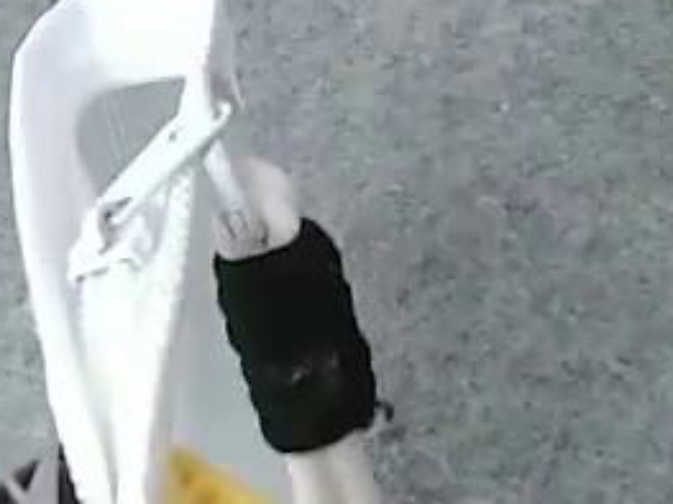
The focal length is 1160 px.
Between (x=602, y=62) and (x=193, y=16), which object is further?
(x=602, y=62)

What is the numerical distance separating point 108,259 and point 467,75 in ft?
1.080

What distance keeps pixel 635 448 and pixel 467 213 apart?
3.99 inches

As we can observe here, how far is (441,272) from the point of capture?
41.0 cm

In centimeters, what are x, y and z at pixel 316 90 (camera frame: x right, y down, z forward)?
(-0.8, -6.4, 46.8)

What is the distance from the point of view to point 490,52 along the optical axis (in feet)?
1.495

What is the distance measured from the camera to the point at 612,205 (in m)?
0.407

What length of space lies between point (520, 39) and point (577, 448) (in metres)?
0.164

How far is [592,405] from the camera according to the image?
0.372 m

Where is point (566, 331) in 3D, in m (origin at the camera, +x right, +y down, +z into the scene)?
(0.072, 0.025, 0.387)

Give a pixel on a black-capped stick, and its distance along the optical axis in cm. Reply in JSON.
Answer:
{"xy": [295, 338], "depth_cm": 16.5}

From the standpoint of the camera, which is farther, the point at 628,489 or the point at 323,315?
the point at 628,489

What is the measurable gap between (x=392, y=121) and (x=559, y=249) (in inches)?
3.33

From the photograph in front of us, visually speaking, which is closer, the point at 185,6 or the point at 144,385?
the point at 144,385

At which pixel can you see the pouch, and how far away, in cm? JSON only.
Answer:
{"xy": [111, 362], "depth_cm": 13.4}

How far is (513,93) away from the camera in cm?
44.2

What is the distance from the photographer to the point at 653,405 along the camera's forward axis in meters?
0.367

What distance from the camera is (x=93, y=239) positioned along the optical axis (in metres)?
0.140

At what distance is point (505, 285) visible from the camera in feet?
1.316
